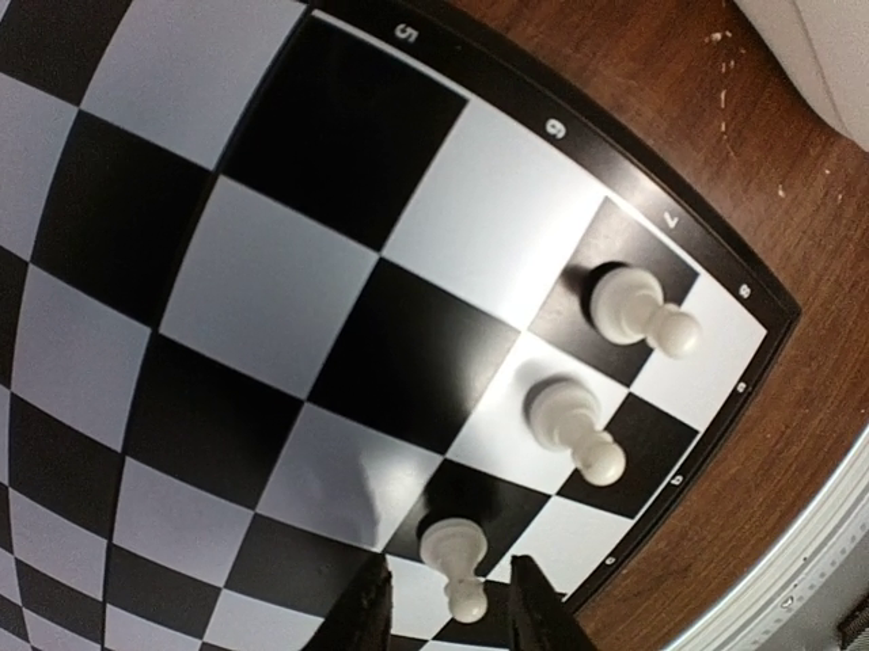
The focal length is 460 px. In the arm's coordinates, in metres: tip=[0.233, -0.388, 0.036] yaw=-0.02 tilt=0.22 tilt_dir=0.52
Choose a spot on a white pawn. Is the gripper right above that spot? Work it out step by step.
White pawn: pixel (454, 545)
Spot straight below the gripper: (451, 576)
Error right in the picture: about 0.001 m
Error up in the picture: about 0.006 m
Picture right, in the arm's axes = (cos(yaw), sin(yaw)) = (cos(-0.02), sin(-0.02)) = (1.000, -0.020)
Picture up, in the arm's axes = (-sin(yaw), cos(yaw)) = (0.020, 1.000)
Move = error right * picture right + error up * picture up = 0.001 * (1.000, -0.020) + 0.006 * (0.020, 1.000) = (0.001, 0.006) m
Goal = tip + move = (0.233, -0.388) + (0.001, 0.006) = (0.234, -0.382) m
Length of the move = sqrt(0.001^2 + 0.006^2) = 0.006 m
Lined up (within 0.02 m)? 0.006 < 0.02, so yes
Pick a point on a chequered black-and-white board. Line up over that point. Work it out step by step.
Chequered black-and-white board: pixel (285, 318)
Spot straight below the gripper: (451, 576)
Error right in the picture: about -0.029 m
Error up in the picture: about 0.059 m
Picture right, in the arm's axes = (cos(yaw), sin(yaw)) = (cos(-0.02), sin(-0.02)) = (1.000, -0.020)
Picture up, in the arm's axes = (-sin(yaw), cos(yaw)) = (0.020, 1.000)
Move = error right * picture right + error up * picture up = -0.029 * (1.000, -0.020) + 0.059 * (0.020, 1.000) = (-0.028, 0.060) m
Goal = tip + move = (0.233, -0.388) + (-0.028, 0.060) = (0.205, -0.328) m
Length of the move = sqrt((-0.028)^2 + 0.060^2) = 0.066 m
Lined up before moving (within 0.02 m)? 0.066 >= 0.02, so no
